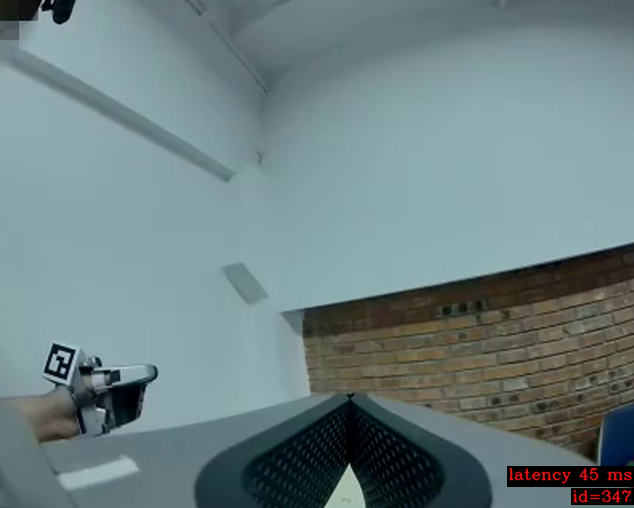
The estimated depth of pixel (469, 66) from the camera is 91.4 cm.
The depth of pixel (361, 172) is 107.9 cm.
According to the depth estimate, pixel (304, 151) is 128.1 cm from the camera.
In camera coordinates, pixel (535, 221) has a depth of 66.9 cm.
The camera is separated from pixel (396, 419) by 7.3 cm.
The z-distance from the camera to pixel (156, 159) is 94.5 cm.
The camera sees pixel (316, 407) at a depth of 8.7 cm.
